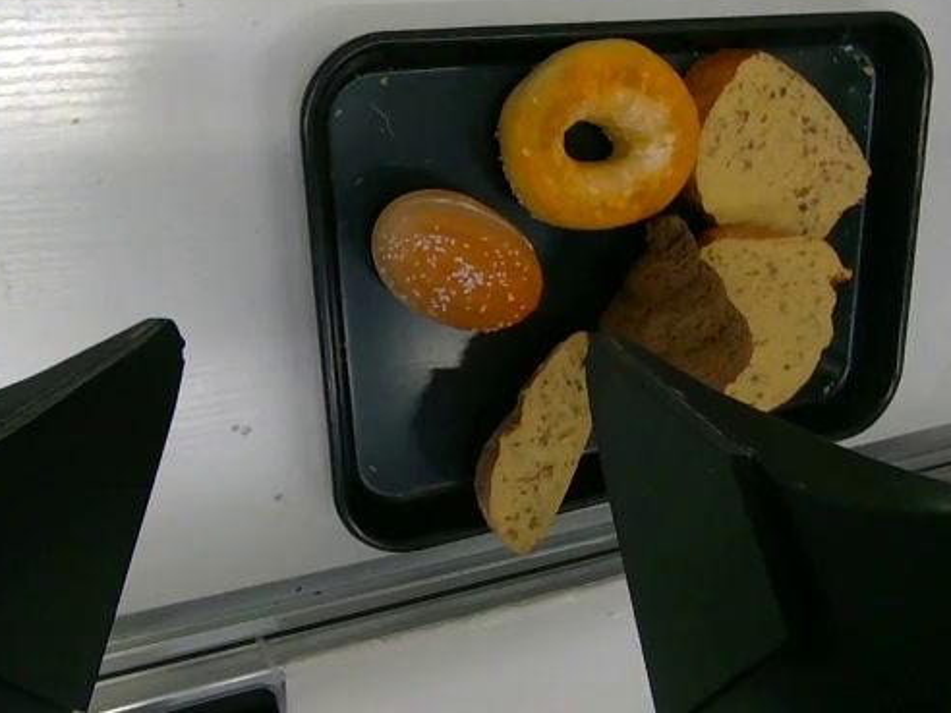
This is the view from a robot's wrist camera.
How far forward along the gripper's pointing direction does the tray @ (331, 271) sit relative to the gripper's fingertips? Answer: around 123 mm
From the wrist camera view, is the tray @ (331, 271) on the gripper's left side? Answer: yes
